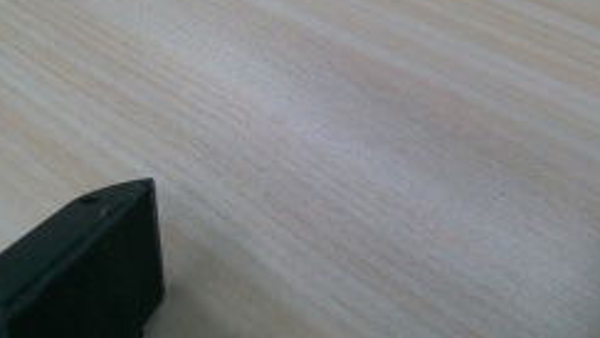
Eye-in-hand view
**Looking at this photo, what's the depth of the spot at x=216, y=75? Use mm. Tell me briefly.**
124 millimeters or so.

**Looking at this photo, what's the depth of the spot at x=327, y=336? Use mm. Tell me briefly.**
96 millimeters or so.

**Looking at this photo, what's the depth of the spot at x=448, y=161? Use mm. Tell me briefly.**
108 millimeters or so.

**Looking at this photo, what's the depth of the spot at x=290, y=198? Use mm. Tell me briefly.**
108 millimeters or so.

